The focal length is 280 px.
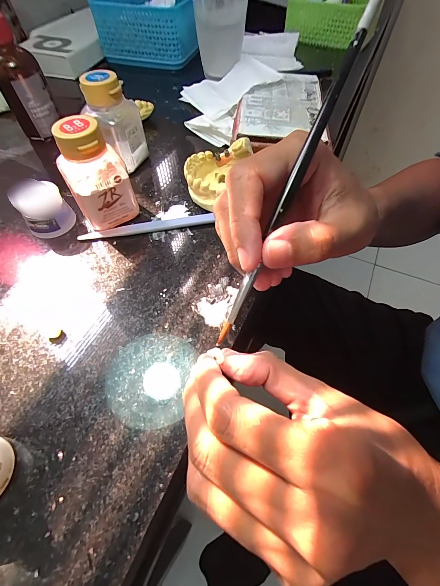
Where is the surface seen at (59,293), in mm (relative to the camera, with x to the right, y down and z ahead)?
(-111, 0, 194)

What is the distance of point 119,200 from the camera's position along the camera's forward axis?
0.21m

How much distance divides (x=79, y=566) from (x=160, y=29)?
52.2 cm

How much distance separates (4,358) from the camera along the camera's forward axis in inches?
6.68

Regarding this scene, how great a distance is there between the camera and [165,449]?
143 mm

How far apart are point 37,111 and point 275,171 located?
27.6 centimetres

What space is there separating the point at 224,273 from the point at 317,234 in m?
0.09

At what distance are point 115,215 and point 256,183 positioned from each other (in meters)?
0.14

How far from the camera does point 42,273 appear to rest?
0.20 meters

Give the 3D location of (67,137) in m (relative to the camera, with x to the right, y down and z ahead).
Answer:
(-0.094, -0.096, 0.173)

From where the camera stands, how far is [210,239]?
0.726 feet

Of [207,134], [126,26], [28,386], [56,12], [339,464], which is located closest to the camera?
[339,464]

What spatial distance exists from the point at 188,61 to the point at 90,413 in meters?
0.48

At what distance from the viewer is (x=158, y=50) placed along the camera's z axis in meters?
0.39

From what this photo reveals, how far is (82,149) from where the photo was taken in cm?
17.8

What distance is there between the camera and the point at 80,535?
0.12 metres

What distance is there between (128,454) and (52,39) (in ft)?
1.79

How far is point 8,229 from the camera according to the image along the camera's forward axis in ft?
0.75

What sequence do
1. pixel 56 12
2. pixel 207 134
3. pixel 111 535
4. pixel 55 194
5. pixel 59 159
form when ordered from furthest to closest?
pixel 56 12 → pixel 207 134 → pixel 55 194 → pixel 59 159 → pixel 111 535

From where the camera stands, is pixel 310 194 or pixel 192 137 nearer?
pixel 310 194

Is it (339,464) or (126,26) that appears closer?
(339,464)

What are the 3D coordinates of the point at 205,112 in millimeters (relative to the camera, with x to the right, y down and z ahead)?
(-16, -200, 309)

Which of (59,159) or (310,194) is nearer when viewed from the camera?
(310,194)
